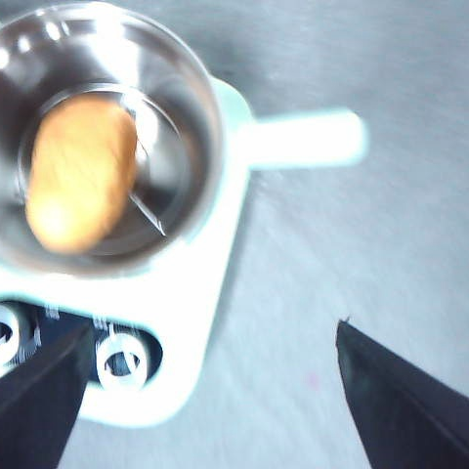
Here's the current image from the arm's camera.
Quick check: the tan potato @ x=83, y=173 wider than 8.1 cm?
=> no
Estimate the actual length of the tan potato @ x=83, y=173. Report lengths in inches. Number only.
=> 3.5
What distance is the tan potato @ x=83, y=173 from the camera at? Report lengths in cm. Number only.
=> 23.2
